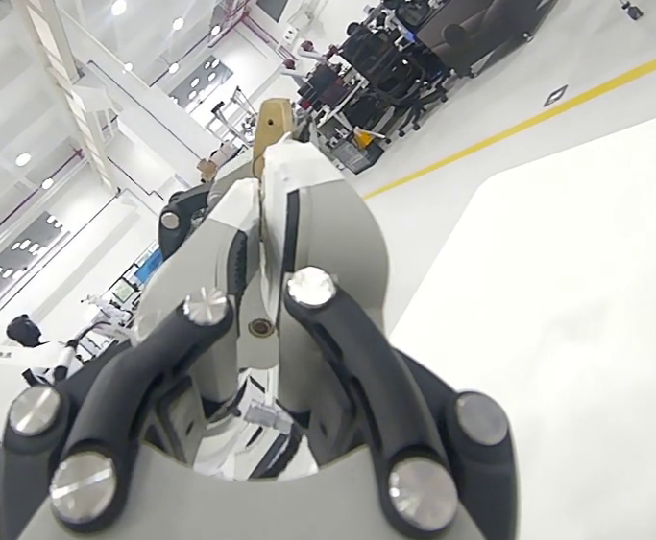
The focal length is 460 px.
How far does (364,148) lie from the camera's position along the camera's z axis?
4352 millimetres

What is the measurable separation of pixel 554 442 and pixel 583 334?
0.087 metres

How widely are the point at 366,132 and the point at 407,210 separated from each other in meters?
1.620

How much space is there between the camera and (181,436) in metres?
0.085

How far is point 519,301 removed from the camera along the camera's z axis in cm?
46.9

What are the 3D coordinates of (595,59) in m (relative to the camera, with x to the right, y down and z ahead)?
(1.321, -1.027, 2.293)

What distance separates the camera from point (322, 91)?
4406mm

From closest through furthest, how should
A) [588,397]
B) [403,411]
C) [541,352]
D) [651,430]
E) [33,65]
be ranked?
[403,411] < [651,430] < [588,397] < [541,352] < [33,65]

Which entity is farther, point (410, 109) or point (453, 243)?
point (410, 109)

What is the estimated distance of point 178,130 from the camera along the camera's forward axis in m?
4.344

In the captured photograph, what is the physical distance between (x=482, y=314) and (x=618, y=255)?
0.132 meters

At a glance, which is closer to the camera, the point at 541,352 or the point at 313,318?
the point at 313,318

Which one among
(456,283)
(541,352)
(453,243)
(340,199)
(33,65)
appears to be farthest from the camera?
(33,65)

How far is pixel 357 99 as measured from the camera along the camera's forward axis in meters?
4.308

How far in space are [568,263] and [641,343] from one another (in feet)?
0.390

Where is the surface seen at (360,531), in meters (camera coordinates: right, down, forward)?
(0.004, 0.032, 0.064)

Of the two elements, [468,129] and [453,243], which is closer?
[453,243]

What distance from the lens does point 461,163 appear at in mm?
2798

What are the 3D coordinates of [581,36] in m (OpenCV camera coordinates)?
(1.460, -1.319, 2.624)

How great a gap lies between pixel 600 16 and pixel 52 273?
597.9cm

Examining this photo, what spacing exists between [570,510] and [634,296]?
0.514 feet

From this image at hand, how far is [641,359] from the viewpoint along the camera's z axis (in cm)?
34.0

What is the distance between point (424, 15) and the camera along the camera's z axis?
375.4 cm
